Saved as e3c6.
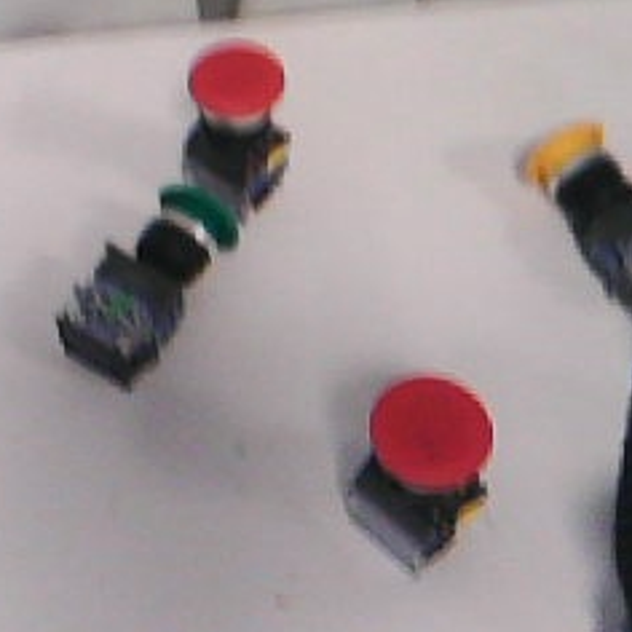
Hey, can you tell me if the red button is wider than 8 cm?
nope
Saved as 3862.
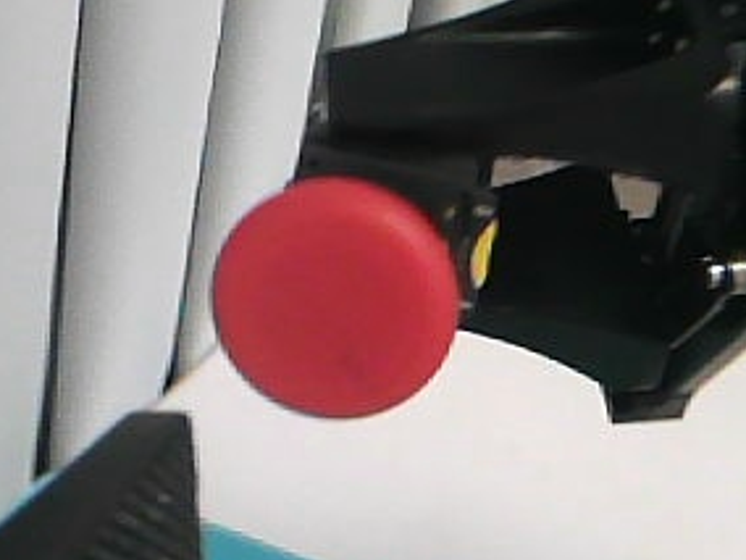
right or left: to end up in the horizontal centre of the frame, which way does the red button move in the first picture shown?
left
